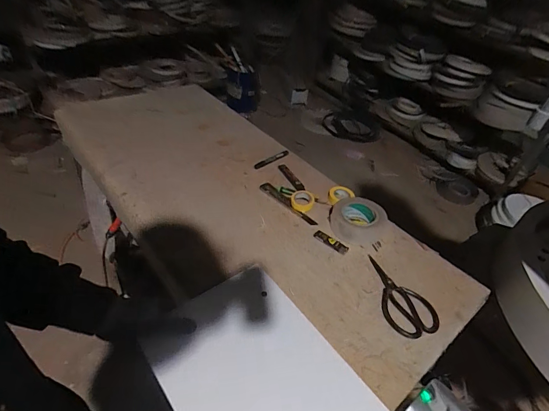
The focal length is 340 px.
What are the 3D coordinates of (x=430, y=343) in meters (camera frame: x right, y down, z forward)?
(0.277, 0.246, 0.611)

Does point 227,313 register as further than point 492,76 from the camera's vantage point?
No

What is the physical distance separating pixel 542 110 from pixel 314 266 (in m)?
0.47

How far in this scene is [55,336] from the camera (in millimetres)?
484

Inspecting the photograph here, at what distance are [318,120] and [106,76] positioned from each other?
1.58 m

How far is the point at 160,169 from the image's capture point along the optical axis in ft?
2.92

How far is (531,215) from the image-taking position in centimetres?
81.1

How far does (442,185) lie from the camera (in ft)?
7.68

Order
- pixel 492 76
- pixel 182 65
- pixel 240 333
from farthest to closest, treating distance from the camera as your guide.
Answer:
pixel 182 65 → pixel 492 76 → pixel 240 333

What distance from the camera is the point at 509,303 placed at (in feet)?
2.50

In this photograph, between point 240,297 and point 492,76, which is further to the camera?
point 492,76

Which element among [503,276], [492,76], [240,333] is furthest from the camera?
[492,76]

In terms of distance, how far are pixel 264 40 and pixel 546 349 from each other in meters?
2.60

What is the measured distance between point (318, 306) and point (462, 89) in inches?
70.20

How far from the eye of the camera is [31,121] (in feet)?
7.55

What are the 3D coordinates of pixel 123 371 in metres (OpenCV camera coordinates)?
(-0.239, 0.262, 0.542)

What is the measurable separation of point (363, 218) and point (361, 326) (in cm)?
26.8

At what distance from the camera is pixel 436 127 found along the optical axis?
7.618 ft

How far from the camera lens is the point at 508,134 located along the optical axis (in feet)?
7.24

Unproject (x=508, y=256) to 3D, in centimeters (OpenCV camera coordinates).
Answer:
(55.3, 12.2, 81.4)

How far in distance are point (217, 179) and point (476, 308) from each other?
2.148 ft

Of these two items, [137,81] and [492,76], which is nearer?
[492,76]

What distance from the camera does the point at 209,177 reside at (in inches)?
35.92
